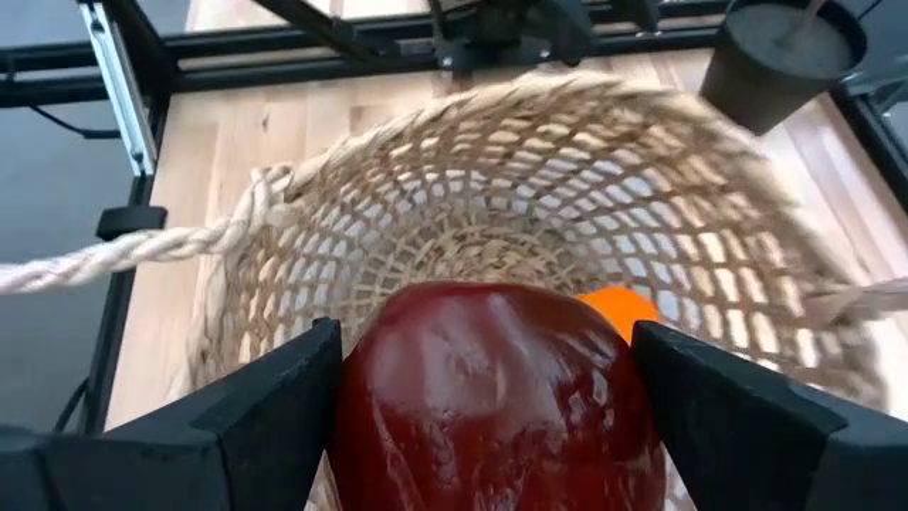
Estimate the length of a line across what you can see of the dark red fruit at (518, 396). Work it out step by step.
True size: about 6.3 cm
Edge pixels: (338, 396), (644, 396)
Size in pixels = 644 - 338 = 306 px
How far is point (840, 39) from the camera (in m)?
0.413
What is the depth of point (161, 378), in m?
0.371
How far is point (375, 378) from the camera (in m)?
0.089
